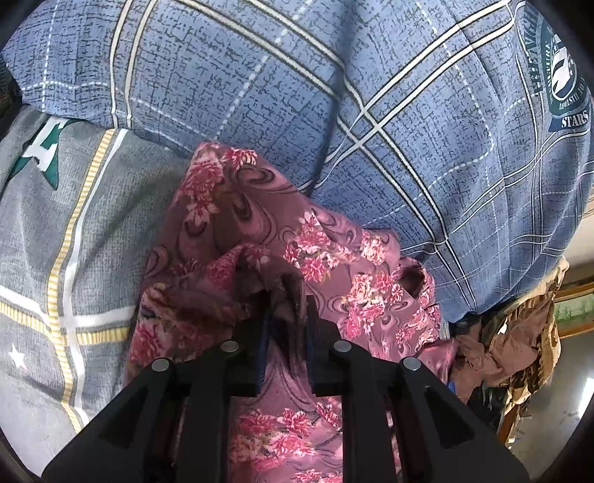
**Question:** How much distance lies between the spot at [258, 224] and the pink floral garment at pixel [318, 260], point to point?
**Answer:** Roughly 4.0 centimetres.

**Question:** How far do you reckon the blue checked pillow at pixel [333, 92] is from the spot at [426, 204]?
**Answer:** roughly 11.1 centimetres

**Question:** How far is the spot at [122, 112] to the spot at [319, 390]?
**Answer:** Around 17.1 centimetres, point to point.

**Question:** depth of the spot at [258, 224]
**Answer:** 10.8 centimetres.

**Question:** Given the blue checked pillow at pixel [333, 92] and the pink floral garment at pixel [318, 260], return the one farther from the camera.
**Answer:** The pink floral garment is the farther one.

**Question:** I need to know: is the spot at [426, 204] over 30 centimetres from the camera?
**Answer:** no

